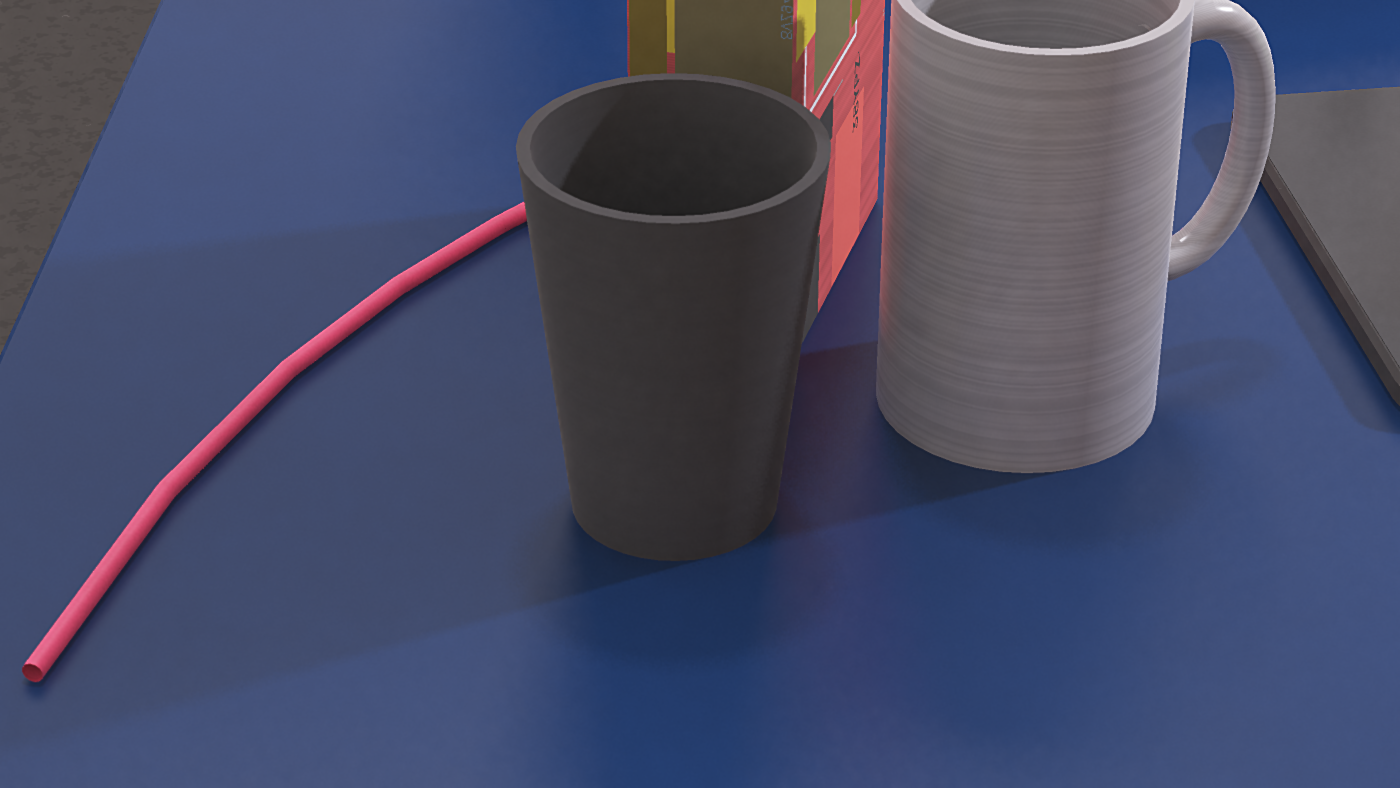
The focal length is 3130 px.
Prompt: Compute the depth of the surface at (162, 721) in camera coordinates.
A. 462 millimetres
B. 923 millimetres
C. 653 millimetres
Response: C. 653 millimetres

Prompt: Figure out whether the cup at (673, 299) or the surface at (175, 30) is nearer the camera.
A. the surface at (175, 30)
B. the cup at (673, 299)
Response: B. the cup at (673, 299)

Prompt: How far do you reckon the surface at (788, 98) is from the cup at (673, 299)?
A. 37 millimetres
B. 177 millimetres
C. 62 millimetres
D. 105 millimetres
Response: C. 62 millimetres

Prompt: What's the distance to the mug at (1046, 216) from the camera position?
A. 694 millimetres
B. 1073 millimetres
Response: A. 694 millimetres

Prompt: Estimate the camera's range to the surface at (788, 98).
A. 1431 millimetres
B. 689 millimetres
C. 332 millimetres
Response: B. 689 millimetres

Prompt: Seen from the camera, which is farther off, the surface at (724, 759) or the surface at (1179, 219)?
A. the surface at (724, 759)
B. the surface at (1179, 219)
Response: B. the surface at (1179, 219)

Prompt: So how far away from us is the surface at (1049, 51) in this picture?
A. 674 millimetres
B. 998 millimetres
Response: A. 674 millimetres

Prompt: In the actual world, the surface at (1049, 51) is how far from the mug at (1046, 216)?
A. 19 millimetres
B. 40 millimetres
Response: B. 40 millimetres

